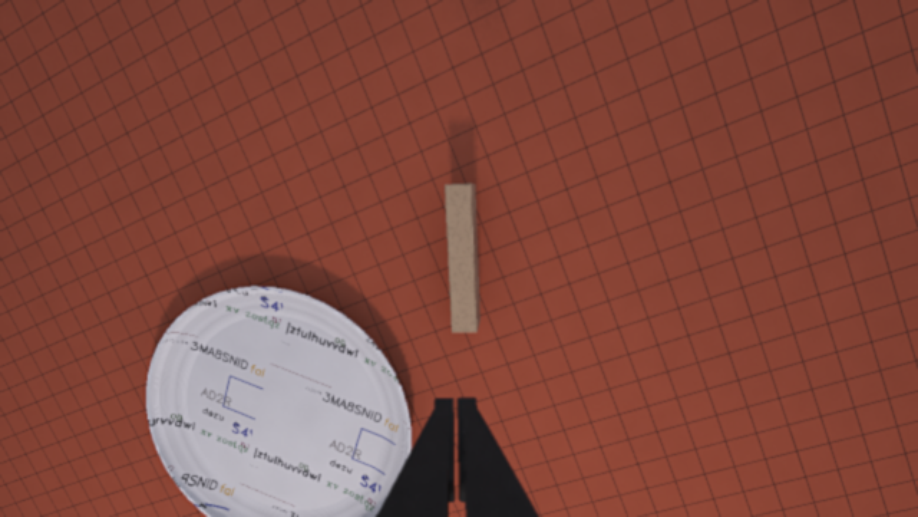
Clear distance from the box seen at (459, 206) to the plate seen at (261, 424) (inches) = 1.8
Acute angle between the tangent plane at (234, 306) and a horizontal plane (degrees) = 19
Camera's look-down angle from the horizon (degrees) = 78
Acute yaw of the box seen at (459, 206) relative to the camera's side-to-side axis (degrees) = 87
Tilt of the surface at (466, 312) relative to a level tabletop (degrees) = 1
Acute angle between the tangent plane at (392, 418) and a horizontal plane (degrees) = 16
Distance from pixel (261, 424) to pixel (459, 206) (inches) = 7.8
